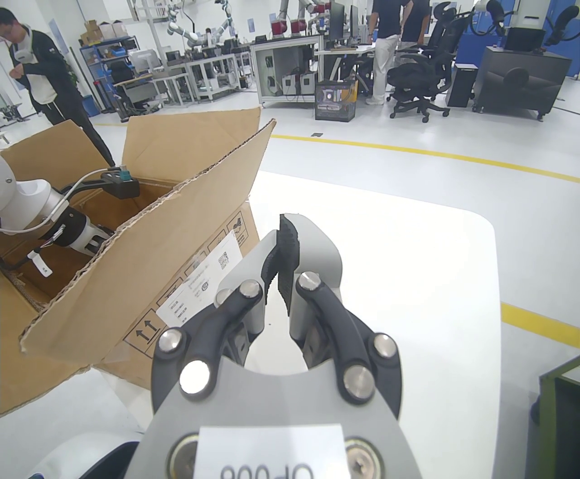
farther from camera: the spot at <388, 262> or the spot at <493, 155>? The spot at <493, 155>
Pick the farther one: the spot at <447, 42> or the spot at <441, 331>. The spot at <447, 42>
I wonder if the spot at <355, 136> is further away from the camera than the spot at <262, 252>. True or false? True
